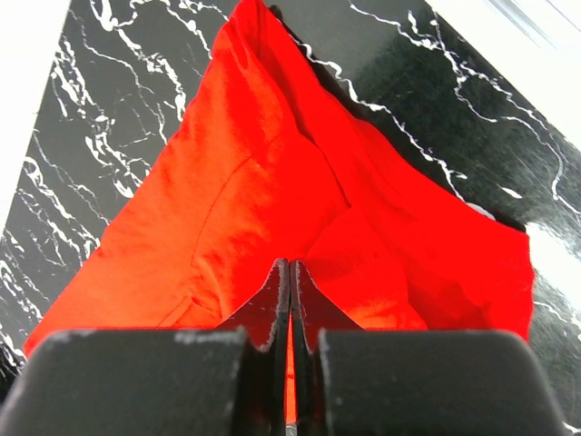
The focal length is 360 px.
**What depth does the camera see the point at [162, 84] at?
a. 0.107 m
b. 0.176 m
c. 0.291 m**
c. 0.291 m

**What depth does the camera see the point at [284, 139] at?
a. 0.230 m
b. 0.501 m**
a. 0.230 m

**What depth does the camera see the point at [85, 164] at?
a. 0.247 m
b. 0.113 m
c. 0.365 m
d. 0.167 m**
c. 0.365 m

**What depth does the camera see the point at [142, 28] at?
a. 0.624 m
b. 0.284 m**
b. 0.284 m

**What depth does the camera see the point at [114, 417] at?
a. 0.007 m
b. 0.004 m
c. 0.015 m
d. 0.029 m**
d. 0.029 m

